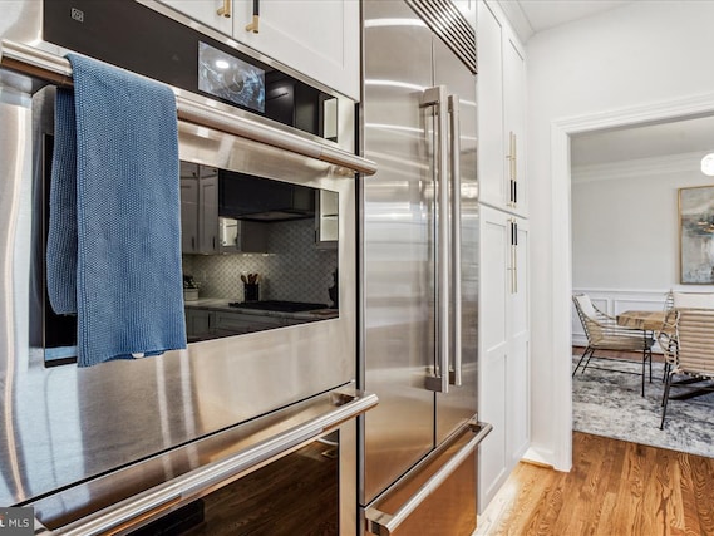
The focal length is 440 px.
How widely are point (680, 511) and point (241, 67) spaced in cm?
281

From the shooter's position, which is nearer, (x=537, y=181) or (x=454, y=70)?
(x=454, y=70)

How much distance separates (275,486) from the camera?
2.92 feet

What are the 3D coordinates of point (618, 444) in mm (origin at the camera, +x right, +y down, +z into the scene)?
(1794, 1217, 3075)

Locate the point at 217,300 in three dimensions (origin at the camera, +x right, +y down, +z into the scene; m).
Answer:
(-0.25, 0.06, 0.78)

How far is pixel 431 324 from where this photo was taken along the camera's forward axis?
1.46 m

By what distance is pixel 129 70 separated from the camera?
650mm

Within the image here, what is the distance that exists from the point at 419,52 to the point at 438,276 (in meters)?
0.73

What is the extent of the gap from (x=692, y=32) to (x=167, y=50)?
2730mm

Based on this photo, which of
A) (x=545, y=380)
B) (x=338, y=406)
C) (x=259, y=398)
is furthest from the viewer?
(x=545, y=380)

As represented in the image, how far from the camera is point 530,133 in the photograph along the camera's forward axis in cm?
278

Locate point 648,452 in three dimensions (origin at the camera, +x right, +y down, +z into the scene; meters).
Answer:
(1.92, 1.22, 2.96)

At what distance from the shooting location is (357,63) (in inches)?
44.9

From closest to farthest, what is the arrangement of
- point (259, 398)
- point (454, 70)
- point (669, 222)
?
point (259, 398)
point (454, 70)
point (669, 222)

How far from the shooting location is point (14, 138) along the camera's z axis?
531 millimetres

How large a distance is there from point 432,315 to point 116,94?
1.14 m

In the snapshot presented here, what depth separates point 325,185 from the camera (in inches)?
40.1

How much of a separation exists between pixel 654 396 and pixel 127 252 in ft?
16.1

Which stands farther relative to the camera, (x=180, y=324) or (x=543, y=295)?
(x=543, y=295)

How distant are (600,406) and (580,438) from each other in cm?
91

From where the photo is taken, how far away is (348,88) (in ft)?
3.60

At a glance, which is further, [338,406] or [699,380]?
[699,380]

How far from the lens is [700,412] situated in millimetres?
3732
